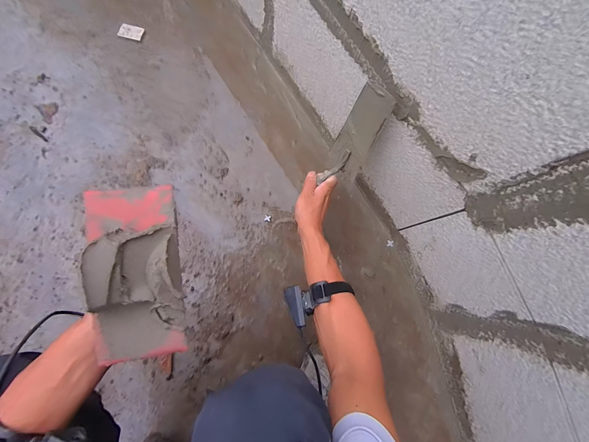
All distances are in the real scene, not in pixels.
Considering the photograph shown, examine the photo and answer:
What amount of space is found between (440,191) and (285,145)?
42.3 centimetres

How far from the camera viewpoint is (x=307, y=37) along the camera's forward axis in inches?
22.52

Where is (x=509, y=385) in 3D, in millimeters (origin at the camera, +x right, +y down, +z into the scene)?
(373, 286, 477)

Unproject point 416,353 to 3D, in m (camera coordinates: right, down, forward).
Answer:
(0.305, 0.329, 0.683)

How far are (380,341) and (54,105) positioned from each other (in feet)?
3.550

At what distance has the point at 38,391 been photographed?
27.1 cm

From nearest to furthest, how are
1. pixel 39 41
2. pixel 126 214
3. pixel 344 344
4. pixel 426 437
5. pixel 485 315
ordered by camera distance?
1. pixel 126 214
2. pixel 344 344
3. pixel 485 315
4. pixel 426 437
5. pixel 39 41

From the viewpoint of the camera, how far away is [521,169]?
13.28 inches

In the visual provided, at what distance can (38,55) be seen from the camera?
80.0 centimetres

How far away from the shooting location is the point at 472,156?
0.387m

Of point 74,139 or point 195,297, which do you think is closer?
point 195,297

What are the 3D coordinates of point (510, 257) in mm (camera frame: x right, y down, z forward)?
(318, 53, 404)

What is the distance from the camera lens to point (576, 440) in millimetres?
377

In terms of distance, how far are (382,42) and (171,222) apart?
1.292 ft

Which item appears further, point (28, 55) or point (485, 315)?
point (28, 55)

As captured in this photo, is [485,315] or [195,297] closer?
[485,315]

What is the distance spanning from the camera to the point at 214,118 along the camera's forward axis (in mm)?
748

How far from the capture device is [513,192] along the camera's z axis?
1.188ft

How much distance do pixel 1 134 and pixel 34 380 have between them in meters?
0.806

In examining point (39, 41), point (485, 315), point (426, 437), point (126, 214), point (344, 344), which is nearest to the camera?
point (126, 214)

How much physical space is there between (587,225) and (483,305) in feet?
0.809

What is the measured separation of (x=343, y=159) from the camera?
550mm

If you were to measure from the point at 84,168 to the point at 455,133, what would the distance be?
0.844m
